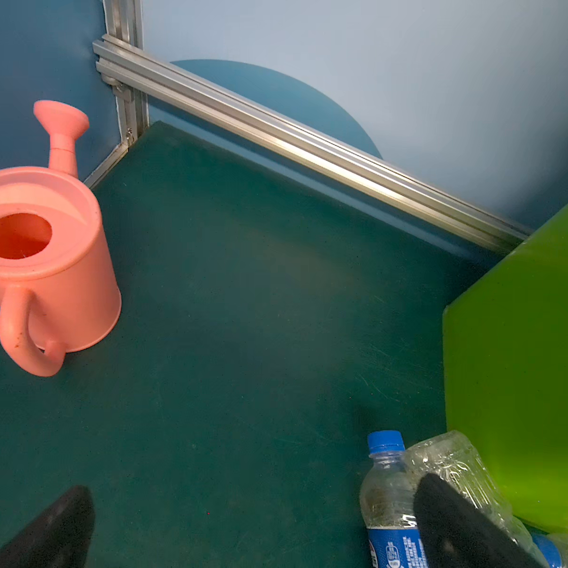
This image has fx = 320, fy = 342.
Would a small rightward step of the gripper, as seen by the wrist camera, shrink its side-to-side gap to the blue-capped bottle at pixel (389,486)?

yes

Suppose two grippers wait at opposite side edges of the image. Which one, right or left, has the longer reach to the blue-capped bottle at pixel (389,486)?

left

